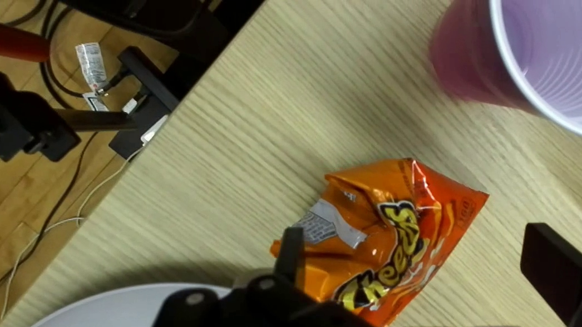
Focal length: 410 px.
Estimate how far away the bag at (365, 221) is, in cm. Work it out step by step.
True size ~ 7.6 cm
Edges: (322, 192), (437, 271)
Size in the image = sqrt((437 - 322)**2 + (271 - 192)**2) = 140 px
Depth = focal length * true size / size in the image = 410 * 7.6 / 140 = 22.3 cm
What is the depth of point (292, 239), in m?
0.144
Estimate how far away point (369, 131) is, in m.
0.240
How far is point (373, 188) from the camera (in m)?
0.202
